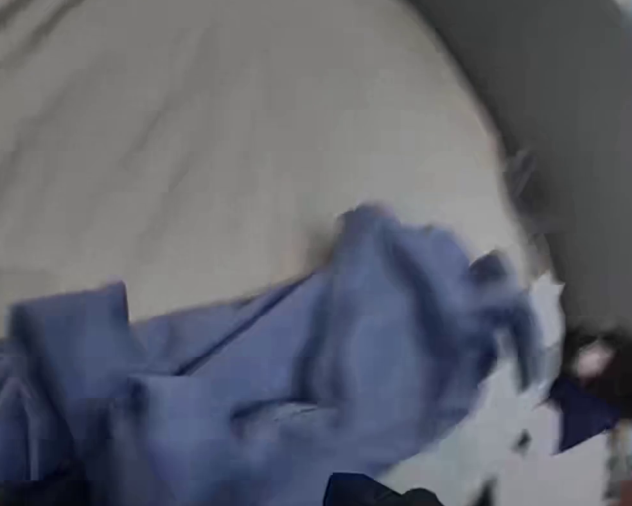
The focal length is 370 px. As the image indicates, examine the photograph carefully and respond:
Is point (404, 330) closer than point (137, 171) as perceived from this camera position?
No

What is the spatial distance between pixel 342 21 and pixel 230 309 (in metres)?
0.481

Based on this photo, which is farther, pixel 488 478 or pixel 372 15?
pixel 372 15

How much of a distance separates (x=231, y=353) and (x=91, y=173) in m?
0.115

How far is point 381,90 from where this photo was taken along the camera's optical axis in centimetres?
45.1

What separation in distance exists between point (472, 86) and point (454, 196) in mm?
522

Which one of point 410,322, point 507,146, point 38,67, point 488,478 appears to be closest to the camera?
point 38,67

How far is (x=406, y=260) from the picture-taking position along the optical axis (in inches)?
9.14

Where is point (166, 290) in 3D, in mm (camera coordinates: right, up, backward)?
(-71, -17, -165)

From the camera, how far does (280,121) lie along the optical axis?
276 mm

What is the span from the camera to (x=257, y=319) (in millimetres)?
183

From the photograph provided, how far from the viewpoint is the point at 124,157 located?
173mm

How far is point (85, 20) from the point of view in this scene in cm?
18.6

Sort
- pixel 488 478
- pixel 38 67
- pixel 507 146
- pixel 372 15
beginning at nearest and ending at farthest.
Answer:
pixel 38 67 → pixel 488 478 → pixel 372 15 → pixel 507 146

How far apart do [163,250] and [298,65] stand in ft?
0.819

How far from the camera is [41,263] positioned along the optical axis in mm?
126

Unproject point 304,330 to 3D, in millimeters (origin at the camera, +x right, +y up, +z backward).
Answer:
(-6, -41, -193)

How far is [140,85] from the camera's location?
0.197 meters

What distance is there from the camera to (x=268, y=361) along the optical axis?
6.85 inches

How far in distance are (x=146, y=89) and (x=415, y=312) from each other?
0.219 m

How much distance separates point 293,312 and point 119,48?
20.2cm

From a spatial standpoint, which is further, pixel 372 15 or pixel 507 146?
pixel 507 146

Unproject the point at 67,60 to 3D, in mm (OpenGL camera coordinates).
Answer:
(-136, 124, -167)
